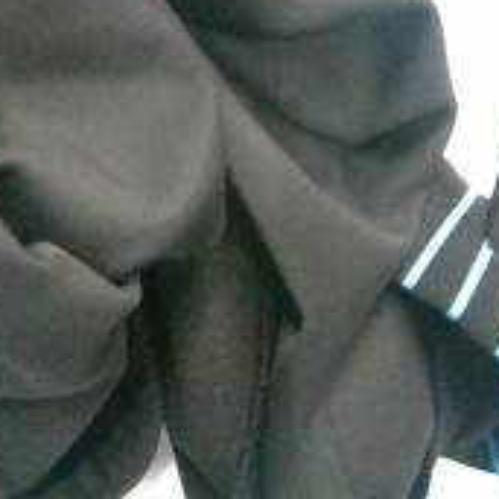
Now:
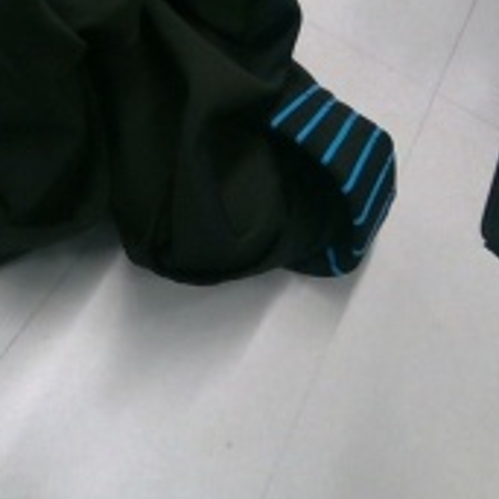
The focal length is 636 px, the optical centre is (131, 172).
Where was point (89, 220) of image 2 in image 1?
[136, 473]
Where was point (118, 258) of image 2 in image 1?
[172, 456]
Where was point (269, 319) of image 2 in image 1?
out of view
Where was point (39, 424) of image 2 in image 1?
out of view
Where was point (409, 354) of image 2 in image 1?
out of view
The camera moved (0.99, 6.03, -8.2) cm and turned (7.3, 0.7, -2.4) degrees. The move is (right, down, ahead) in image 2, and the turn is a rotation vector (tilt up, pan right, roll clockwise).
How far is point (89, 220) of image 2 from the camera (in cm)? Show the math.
In image 1: (136, 473)
Lens distortion: small
Without the rotation = (136, 473) rotated by (-7.3, -0.7, 2.4) degrees = (113, 579)
Parallax in y = 579 - 220 = 359 px
Pixels from centre = 579 - 172 = 407 px
Depth = (focal length * move down - pixels from centre * move ahead) / parallax = (636 * 6.03 - 407 * (-8.2)) / 359 = (3835.08 - (-3337.4)) / 359 = 7172.48 / 359 = 20.0 cm
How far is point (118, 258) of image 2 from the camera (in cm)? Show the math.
In image 1: (172, 456)
Lens distortion: small
Without the rotation = (172, 456) rotated by (-7.3, -0.7, 2.4) degrees = (152, 561)
Parallax in y = 561 - 258 = 303 px
Pixels from centre = 561 - 172 = 389 px
Depth = (focal length * move down - pixels from centre * move ahead) / parallax = (636 * 6.03 - 389 * (-8.2)) / 303 = (3835.08 - (-3189.8)) / 303 = 7024.88 / 303 = 23.2 cm
